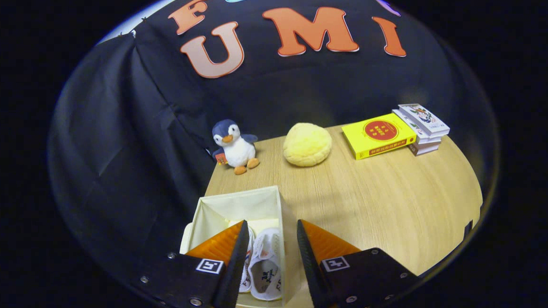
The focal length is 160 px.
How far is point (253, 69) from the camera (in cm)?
56.4
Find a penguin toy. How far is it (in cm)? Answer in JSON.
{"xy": [237, 145], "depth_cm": 54.8}
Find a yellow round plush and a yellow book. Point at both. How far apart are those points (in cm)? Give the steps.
Yellow round plush: pixel (306, 145), depth ~ 45.7 cm
Yellow book: pixel (376, 135), depth ~ 45.0 cm
Offset in the image plane ~ 26.5 cm
Depth offset = 45.7 - 45.0 = 0.7 cm
Straight-line distance = sqrt(offset in the image plane**2 + depth offset**2) = sqrt(26.5**2 + 0.7**2) = 26.5 cm
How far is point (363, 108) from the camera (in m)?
0.603
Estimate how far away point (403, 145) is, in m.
0.392
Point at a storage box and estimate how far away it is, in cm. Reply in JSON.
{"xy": [256, 206], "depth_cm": 33.5}
